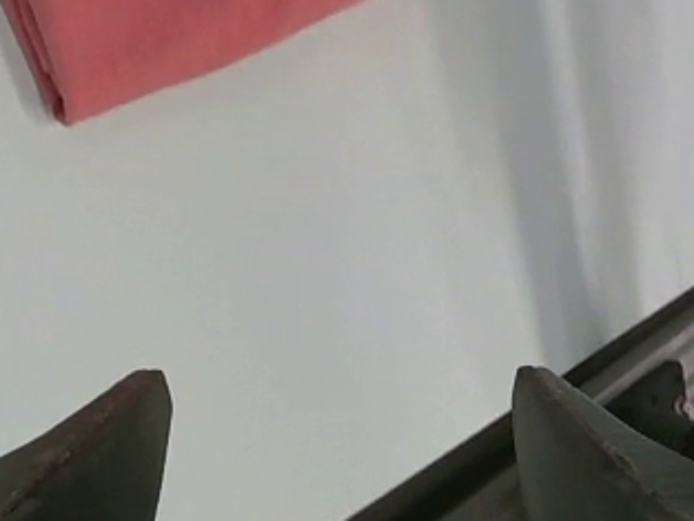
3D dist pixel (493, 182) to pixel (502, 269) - 5.5 cm.
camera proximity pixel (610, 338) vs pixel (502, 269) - Pixel (502, 269).
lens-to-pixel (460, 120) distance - 51.1 cm.
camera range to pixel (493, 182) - 53.3 cm.
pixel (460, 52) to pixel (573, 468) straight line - 42.7 cm.
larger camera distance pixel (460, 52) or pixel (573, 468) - Pixel (460, 52).
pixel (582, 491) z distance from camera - 10.8 cm.
